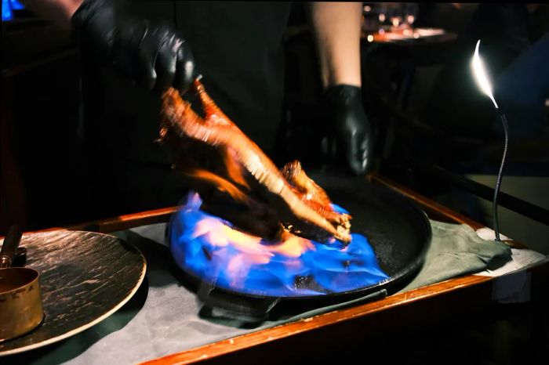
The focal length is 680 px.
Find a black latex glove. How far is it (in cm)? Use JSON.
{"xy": [349, 128], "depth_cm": 108.2}
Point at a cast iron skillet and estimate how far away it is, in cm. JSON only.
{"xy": [369, 220], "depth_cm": 97.6}
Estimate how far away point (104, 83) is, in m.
1.135
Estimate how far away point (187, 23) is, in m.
1.140
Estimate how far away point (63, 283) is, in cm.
79.1
